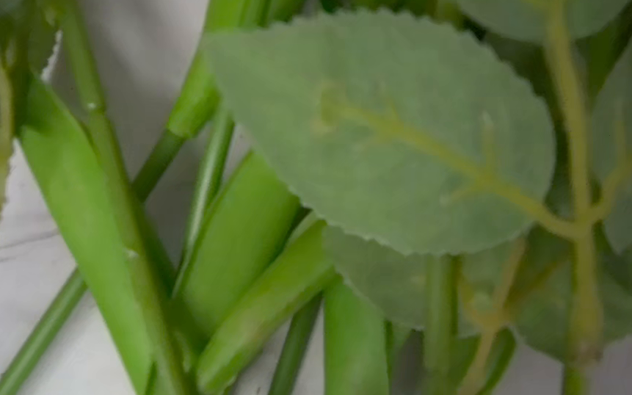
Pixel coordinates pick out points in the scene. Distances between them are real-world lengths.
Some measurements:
straight-line distance the point at 230,183 to the point at 358,392 ... 5.1cm
the point at 10,37 or the point at 324,117 farther away ... the point at 10,37
the point at 103,365 depth ... 13.0cm
sensor-to-point at 619,349 distance ... 11.6cm
the point at 324,117 to the point at 10,37 straight line ... 7.2cm
the point at 197,203 distance to camera ... 11.4cm
depth at the point at 230,183 ... 11.1cm
